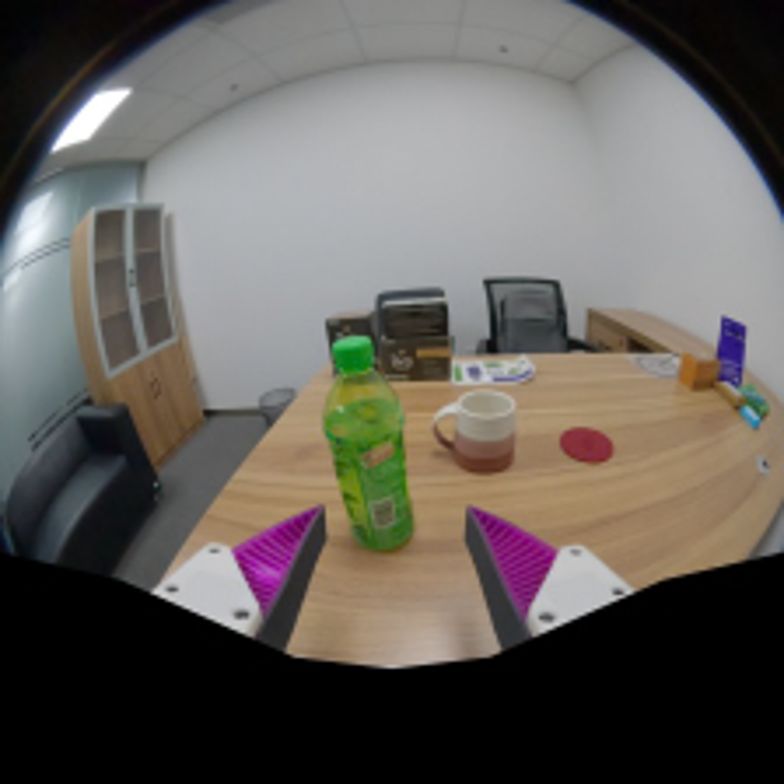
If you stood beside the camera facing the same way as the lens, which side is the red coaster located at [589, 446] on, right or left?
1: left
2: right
2
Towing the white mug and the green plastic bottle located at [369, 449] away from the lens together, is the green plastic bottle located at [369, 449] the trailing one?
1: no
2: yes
2
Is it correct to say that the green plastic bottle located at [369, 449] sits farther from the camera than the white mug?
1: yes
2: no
2
